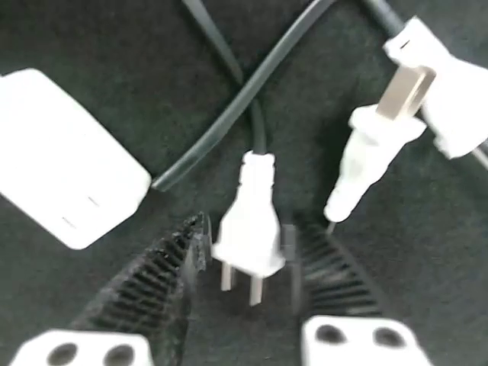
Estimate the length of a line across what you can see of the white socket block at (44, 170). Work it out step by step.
Actual size ≈ 3.4 cm
Opposite edges: (16, 205), (91, 115)
Size in pixels = √((91 - 16)² + (205 - 115)²) = 117 px
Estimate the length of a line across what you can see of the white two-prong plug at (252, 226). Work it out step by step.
Actual size ≈ 2.1 cm
Opposite edges: (223, 216), (280, 236)
Size in pixels = √((280 - 223)² + (236 - 216)²) = 60 px
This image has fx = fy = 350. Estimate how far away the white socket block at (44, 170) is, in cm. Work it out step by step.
Distance = focal length × actual size / size in pixels = 350 × 3.4 / 117 = 10.2 cm
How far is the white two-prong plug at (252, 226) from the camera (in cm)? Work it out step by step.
Distance = focal length × actual size / size in pixels = 350 × 2.1 / 60 = 12.2 cm
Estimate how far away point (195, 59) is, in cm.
10.1
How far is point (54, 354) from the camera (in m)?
0.071
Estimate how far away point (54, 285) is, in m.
0.140
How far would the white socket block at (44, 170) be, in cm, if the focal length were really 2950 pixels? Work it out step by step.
Distance = focal length × actual size / size in pixels = 2950 × 3.4 / 117 = 85.7 cm
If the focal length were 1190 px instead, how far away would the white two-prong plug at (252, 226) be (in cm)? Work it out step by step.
Distance = focal length × actual size / size in pixels = 1190 × 2.1 / 60 = 41.6 cm
